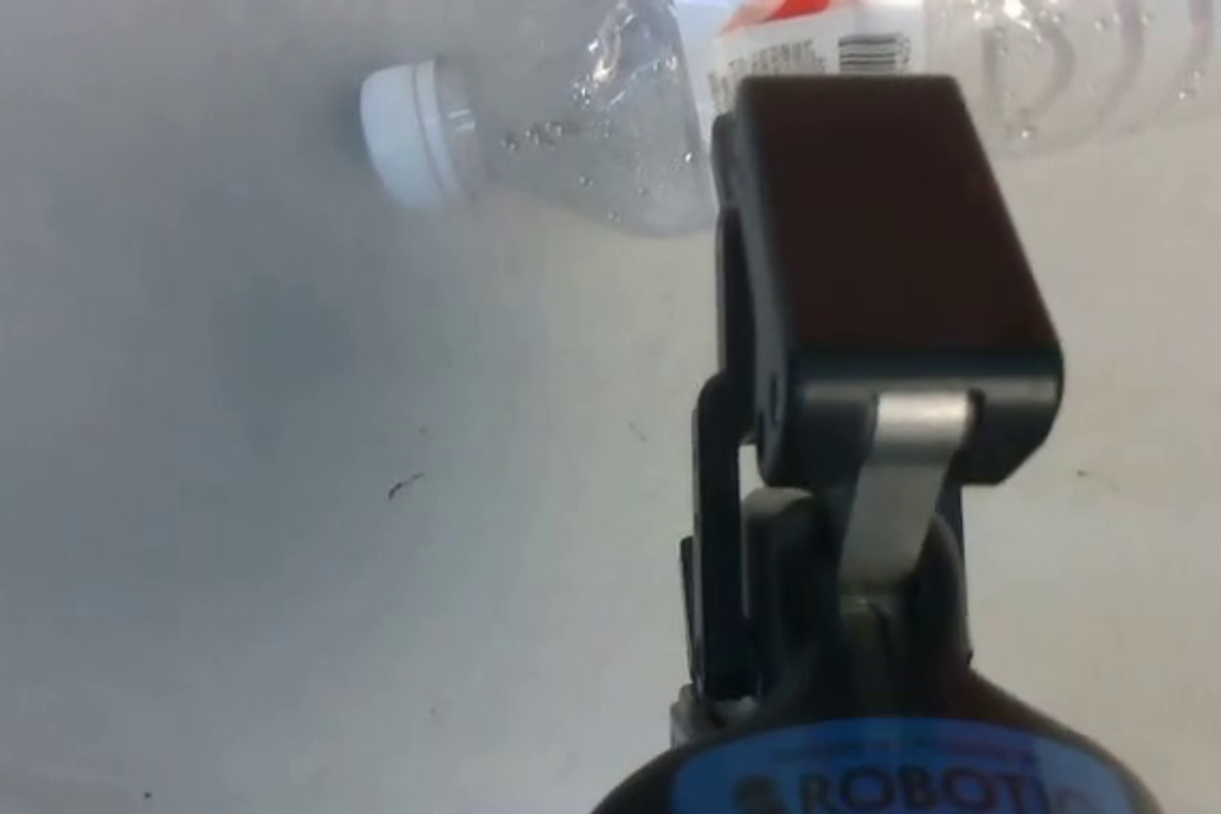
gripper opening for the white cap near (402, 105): 1.9 cm.
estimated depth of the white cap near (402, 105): 29.0 cm.
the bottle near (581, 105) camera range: 27.5 cm.
